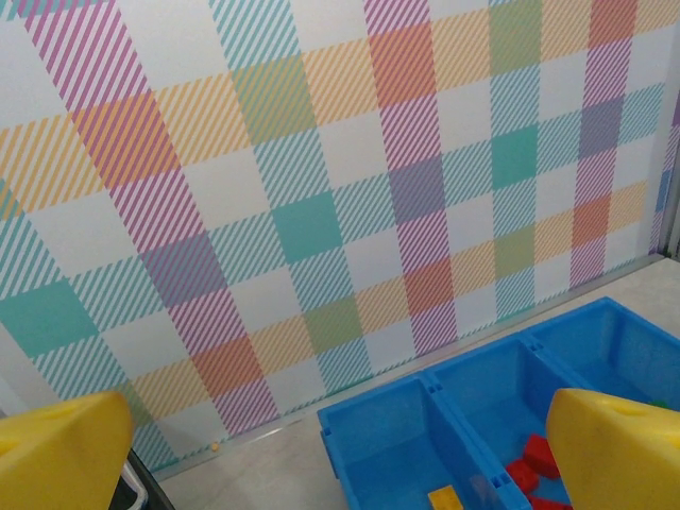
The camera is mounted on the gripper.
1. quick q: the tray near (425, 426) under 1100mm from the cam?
Yes
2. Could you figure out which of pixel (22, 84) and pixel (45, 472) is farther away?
pixel (22, 84)
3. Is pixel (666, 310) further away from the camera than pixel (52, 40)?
Yes
